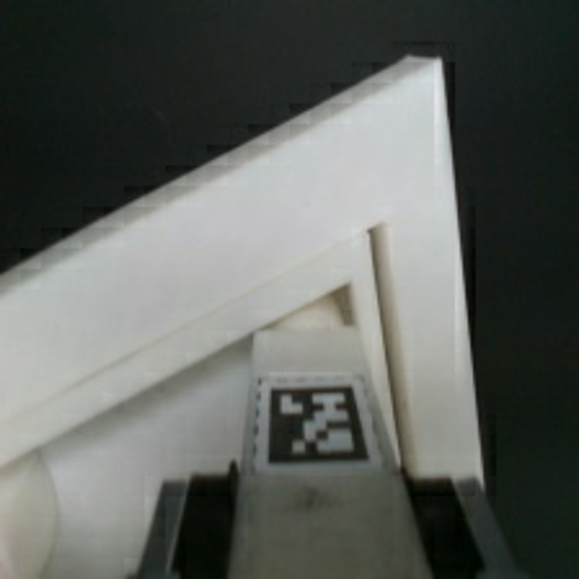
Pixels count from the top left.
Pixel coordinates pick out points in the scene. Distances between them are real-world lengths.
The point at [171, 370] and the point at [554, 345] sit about 13.9 centimeters from each other.
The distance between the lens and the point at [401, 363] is 12.2 centimeters.
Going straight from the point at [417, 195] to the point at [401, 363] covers 2.8 centimeters.
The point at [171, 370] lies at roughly 11.9 centimeters from the camera.
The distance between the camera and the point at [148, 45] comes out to 13.0 centimeters.
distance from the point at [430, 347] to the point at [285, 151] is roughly 5.4 centimeters
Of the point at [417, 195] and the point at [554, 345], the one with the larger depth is the point at [554, 345].
